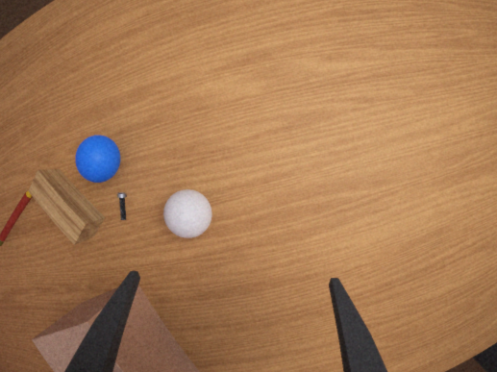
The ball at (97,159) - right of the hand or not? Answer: No
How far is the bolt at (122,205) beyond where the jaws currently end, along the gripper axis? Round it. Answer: ~10 centimetres
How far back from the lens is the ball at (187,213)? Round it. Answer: ~20 centimetres
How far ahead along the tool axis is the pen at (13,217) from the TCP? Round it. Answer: ~9 centimetres
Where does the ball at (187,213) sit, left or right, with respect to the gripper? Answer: Left
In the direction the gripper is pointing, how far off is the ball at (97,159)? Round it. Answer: ~9 centimetres
